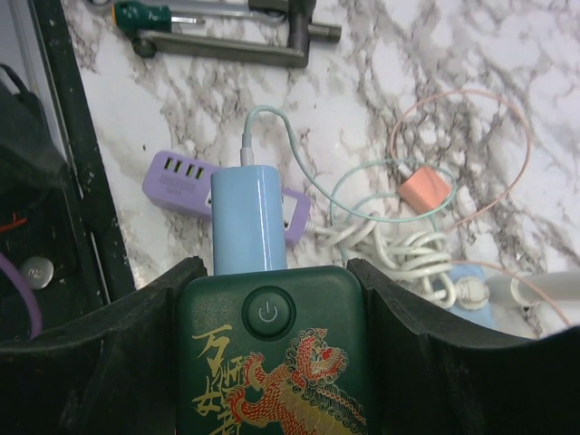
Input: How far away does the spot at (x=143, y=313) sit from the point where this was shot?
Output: Its depth is about 8.8 centimeters.
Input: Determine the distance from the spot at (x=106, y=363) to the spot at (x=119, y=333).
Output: ~0.7 centimeters
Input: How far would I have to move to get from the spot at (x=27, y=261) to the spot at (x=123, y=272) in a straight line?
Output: Looks like 8.4 centimeters.
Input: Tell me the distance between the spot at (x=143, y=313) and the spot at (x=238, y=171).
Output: Estimated: 6.3 centimeters.
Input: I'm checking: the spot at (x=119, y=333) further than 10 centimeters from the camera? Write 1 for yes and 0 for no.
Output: 0
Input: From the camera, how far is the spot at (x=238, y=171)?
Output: Looks like 13.3 centimeters.
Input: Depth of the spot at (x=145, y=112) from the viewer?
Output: It's roughly 38.4 centimeters from the lens.
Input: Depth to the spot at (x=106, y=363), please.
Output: It's 7.0 centimeters away.
